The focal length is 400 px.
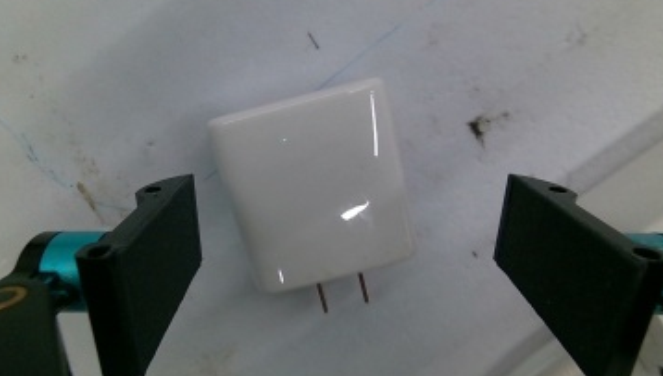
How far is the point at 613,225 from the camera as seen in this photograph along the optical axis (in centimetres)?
13.9

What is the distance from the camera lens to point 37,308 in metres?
0.058

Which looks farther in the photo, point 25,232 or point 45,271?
point 25,232

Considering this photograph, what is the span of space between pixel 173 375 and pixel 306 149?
9.4 cm

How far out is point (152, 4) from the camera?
0.366ft

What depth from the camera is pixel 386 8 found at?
117 millimetres

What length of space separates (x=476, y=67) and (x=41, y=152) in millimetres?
134

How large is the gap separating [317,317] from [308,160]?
0.057 meters

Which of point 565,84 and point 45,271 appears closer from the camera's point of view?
point 45,271

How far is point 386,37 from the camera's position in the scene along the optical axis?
11.9 cm

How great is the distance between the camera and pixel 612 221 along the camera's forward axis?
13.9 cm

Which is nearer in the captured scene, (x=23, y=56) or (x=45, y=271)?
(x=45, y=271)

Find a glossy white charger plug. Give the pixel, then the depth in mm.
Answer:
[312, 184], 120 mm

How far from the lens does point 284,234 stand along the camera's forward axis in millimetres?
123

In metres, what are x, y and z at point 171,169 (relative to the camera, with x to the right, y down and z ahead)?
(-0.050, -0.006, 0.122)

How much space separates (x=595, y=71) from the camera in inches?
4.98

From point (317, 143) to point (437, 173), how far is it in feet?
0.134

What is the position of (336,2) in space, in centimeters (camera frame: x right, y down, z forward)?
(0.1, -5.3, 11.6)
